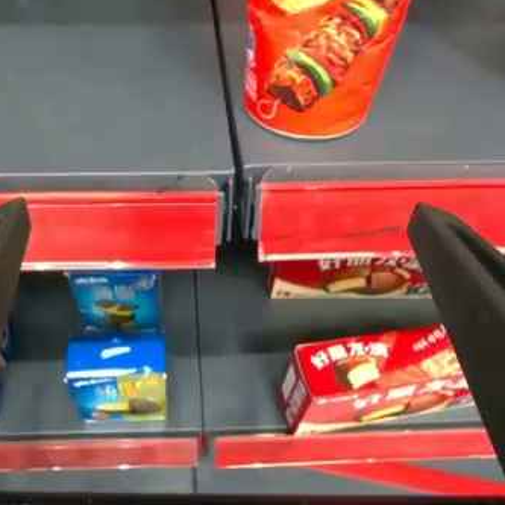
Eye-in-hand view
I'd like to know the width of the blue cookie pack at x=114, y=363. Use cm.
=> Approximately 9.8 centimetres.
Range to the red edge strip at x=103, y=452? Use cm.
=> Approximately 58.4 centimetres.
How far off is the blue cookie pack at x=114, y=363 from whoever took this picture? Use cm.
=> Approximately 49.5 centimetres.
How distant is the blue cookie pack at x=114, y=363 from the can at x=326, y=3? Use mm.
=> Approximately 390 millimetres.
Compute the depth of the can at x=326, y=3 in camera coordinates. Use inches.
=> Approximately 8.1 inches.
